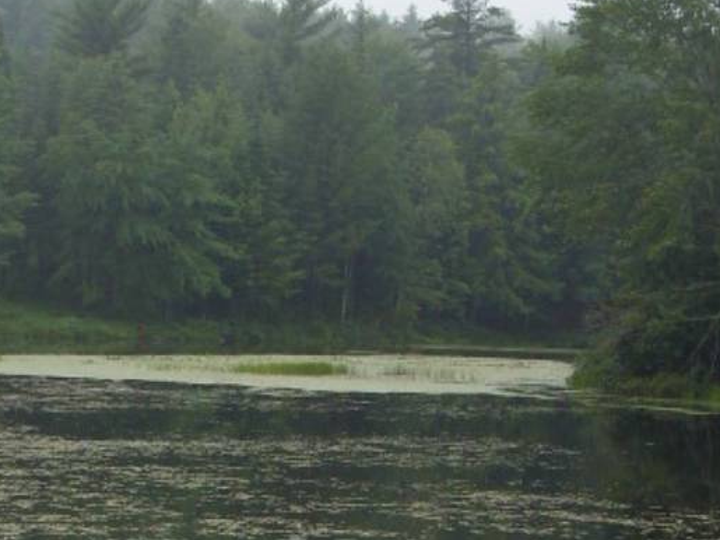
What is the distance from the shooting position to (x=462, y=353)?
265 feet

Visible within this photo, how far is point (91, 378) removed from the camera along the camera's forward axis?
48.8m

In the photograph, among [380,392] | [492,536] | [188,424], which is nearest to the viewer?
[492,536]

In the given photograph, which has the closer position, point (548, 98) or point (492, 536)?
point (492, 536)

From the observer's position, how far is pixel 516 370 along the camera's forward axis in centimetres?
6300

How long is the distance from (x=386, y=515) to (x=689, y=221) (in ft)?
96.6

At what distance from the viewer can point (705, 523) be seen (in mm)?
23870

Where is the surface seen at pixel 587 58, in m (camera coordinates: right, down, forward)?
(7.32, -6.86, 53.37)

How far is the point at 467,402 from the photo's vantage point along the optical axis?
145 ft

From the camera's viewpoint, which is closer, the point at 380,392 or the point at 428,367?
the point at 380,392

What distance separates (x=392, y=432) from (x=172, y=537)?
1470 centimetres

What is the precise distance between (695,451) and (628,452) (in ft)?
5.64

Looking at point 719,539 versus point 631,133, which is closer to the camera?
point 719,539

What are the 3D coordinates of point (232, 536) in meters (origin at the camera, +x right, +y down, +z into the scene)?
(-1.63, 3.42, 20.67)

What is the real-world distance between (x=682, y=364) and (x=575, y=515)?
94.9 feet

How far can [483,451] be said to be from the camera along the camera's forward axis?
3197cm

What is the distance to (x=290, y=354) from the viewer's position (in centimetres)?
7034

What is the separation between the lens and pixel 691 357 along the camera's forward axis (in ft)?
170

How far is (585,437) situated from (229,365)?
75.0 ft

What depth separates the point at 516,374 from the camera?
60.0m

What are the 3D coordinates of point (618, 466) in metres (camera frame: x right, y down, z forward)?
(4.77, 3.65, 30.69)

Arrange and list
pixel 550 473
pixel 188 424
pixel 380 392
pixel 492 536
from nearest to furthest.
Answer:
1. pixel 492 536
2. pixel 550 473
3. pixel 188 424
4. pixel 380 392

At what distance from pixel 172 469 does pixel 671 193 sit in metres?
27.5
